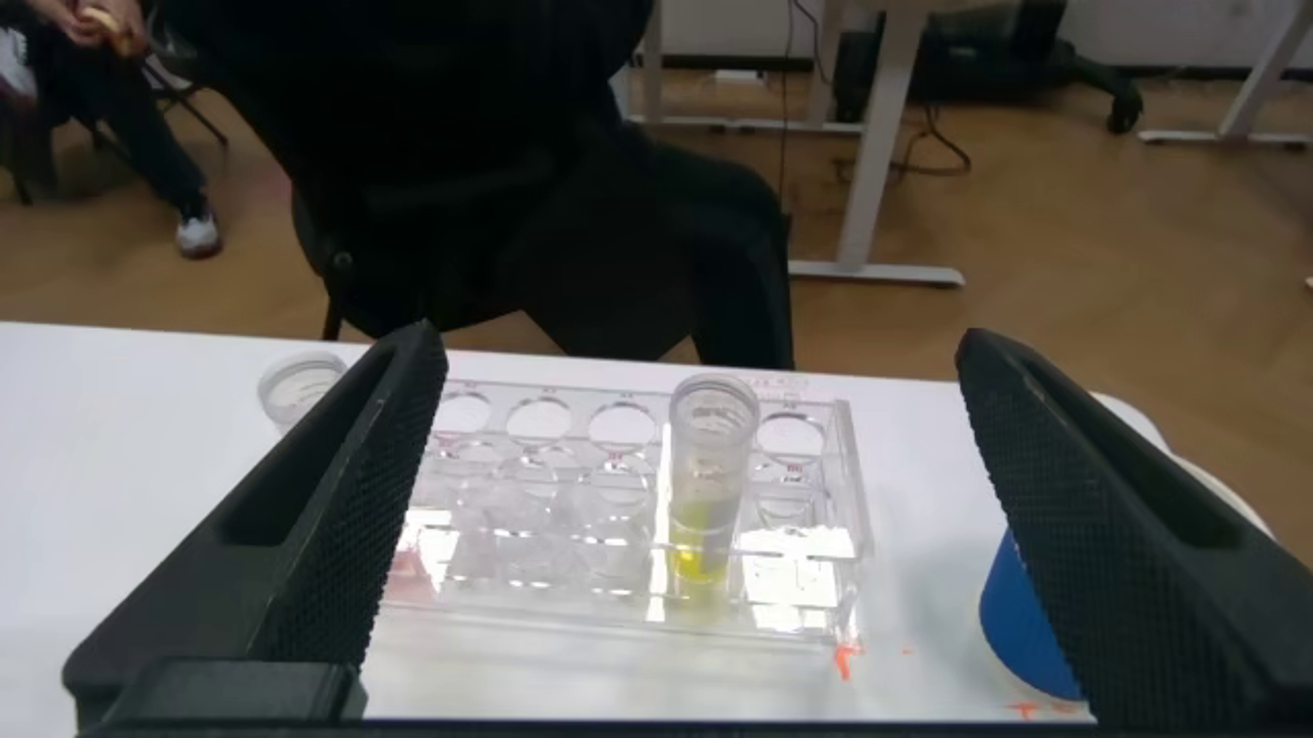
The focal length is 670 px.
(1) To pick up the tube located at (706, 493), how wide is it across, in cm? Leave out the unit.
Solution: 2.7
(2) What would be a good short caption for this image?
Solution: Gripper facing a clear tube rack
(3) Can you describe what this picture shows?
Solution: Between two dark gripper fingers, a clear rack on a white table holds a tube of yellow liquid, with a blue object to the right and people in dark clothing seated behind.
